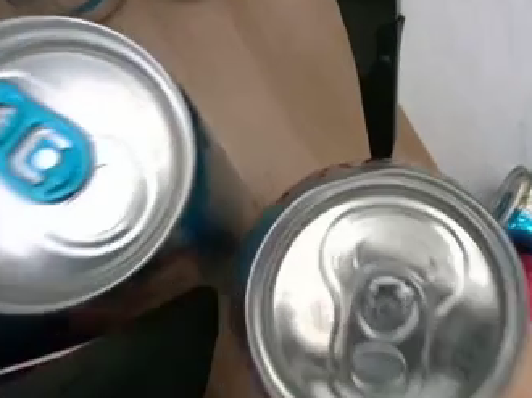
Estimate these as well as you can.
> Test item: indicate whether the silver can at column 34, row 153 is located left or right of the gripper.
For the silver can at column 34, row 153, it's left.
> I'd like to know the vertical offset, gripper frame, from my fingers' line to the silver can at column 34, row 153.
3 centimeters up in the wrist view.
> Can you tell how far the silver can at column 34, row 153 is from the camera?
Estimated at 9 centimeters.
